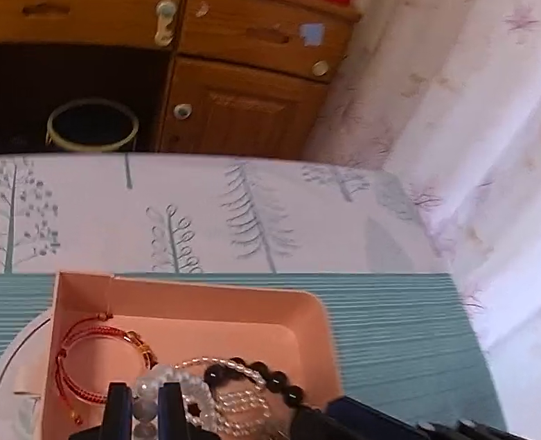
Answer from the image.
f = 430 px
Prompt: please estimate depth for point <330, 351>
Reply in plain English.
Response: Along the camera's viewing axis, point <330, 351> is 29.4 centimeters out.

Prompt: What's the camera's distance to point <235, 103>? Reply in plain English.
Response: In camera coordinates, point <235, 103> has a depth of 100.2 centimeters.

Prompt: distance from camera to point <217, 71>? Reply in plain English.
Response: The z-distance from the camera to point <217, 71> is 92.2 centimeters.

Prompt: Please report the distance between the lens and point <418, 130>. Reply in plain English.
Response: From where the picture was taken, point <418, 130> is about 74.0 centimeters away.

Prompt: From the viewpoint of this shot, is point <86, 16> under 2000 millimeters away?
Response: yes

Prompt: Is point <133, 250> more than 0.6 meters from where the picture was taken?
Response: no

